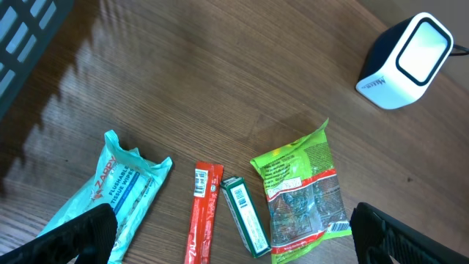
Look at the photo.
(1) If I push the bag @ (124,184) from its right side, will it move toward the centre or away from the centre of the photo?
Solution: away from the centre
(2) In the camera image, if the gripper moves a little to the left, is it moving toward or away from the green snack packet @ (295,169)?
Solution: away from
